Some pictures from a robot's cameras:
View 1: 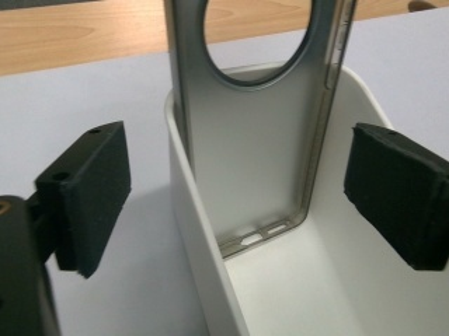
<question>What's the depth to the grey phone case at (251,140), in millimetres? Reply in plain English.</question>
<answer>I'd estimate 152 millimeters.</answer>
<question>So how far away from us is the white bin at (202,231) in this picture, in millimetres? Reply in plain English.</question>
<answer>The camera is 105 millimeters from the white bin at (202,231).</answer>
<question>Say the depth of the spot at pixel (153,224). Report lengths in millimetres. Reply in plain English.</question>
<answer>That's 194 millimeters.</answer>
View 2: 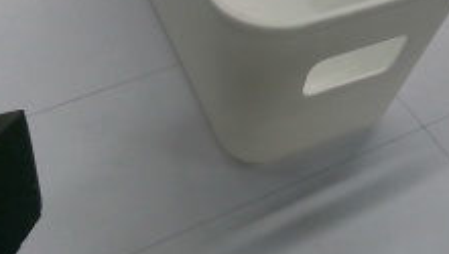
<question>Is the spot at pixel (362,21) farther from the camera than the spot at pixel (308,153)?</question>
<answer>no</answer>
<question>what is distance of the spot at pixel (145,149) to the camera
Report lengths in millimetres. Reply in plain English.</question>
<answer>It's roughly 219 millimeters from the lens.</answer>
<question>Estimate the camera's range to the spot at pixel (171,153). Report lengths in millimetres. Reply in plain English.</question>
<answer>Depth: 218 millimeters.</answer>
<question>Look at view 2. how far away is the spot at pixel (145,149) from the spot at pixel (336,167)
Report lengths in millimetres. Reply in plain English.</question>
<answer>Straight line: 94 millimeters.</answer>
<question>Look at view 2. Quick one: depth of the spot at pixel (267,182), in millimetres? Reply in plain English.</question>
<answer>It's 209 millimeters away.</answer>
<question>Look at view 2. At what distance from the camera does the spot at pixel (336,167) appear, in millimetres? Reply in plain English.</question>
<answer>Roughly 212 millimeters.</answer>
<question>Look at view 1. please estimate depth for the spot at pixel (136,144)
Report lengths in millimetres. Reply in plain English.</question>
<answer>216 millimeters.</answer>
